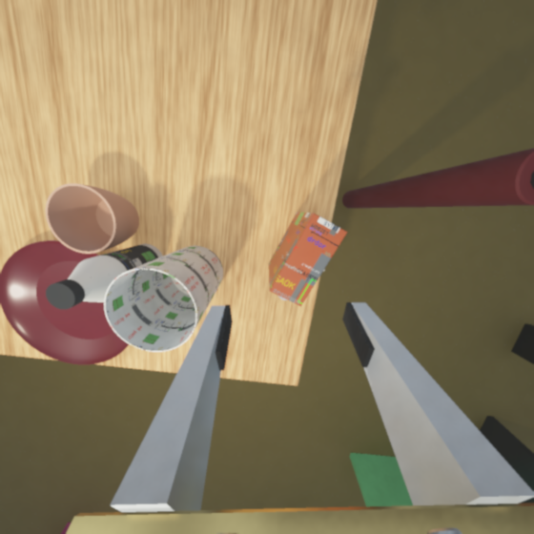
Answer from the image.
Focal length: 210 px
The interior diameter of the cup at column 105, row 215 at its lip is 9 cm.
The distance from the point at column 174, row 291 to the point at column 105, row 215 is 17 cm.
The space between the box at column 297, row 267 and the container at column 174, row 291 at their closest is 8 cm.
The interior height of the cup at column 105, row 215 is 7 cm.
